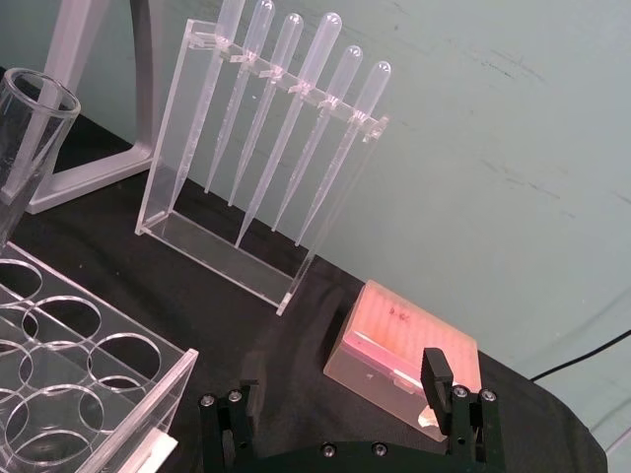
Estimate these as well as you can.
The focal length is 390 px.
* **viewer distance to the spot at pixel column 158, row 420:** 0.192 m
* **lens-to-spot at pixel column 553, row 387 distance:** 0.801 m
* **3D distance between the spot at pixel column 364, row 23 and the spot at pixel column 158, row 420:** 0.626 m
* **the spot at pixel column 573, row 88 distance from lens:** 0.575 m
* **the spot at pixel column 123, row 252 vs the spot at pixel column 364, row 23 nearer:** the spot at pixel column 123, row 252
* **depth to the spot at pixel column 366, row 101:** 0.273 m
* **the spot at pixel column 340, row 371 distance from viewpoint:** 0.312 m
